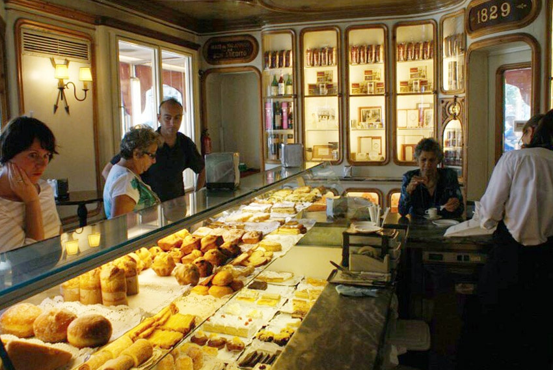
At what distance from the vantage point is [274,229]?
251cm

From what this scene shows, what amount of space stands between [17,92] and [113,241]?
3.63 metres

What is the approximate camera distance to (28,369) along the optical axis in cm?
108

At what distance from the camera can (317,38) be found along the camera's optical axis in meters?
6.72

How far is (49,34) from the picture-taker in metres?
4.59

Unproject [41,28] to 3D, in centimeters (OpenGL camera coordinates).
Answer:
(-219, 145, -450)

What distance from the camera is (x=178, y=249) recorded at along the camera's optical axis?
78.7 inches

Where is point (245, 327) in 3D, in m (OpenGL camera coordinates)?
(-0.13, -0.58, -2.00)

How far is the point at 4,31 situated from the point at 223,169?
9.98ft

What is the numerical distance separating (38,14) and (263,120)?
3243 millimetres

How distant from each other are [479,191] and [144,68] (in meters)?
4.65

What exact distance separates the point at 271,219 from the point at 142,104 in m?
4.49

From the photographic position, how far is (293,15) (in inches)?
257

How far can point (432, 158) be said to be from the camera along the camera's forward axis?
378cm

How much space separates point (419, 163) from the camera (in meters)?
3.88

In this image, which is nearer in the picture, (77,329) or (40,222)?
(77,329)

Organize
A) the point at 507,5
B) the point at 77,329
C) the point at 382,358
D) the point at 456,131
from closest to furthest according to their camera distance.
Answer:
the point at 77,329 < the point at 382,358 < the point at 507,5 < the point at 456,131

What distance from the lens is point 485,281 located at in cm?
302

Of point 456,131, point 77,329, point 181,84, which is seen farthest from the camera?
point 181,84

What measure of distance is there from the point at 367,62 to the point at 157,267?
528cm

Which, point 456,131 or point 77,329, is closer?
point 77,329

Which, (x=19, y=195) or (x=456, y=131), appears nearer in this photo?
(x=19, y=195)

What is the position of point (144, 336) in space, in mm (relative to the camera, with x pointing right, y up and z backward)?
(-407, -464, -1504)
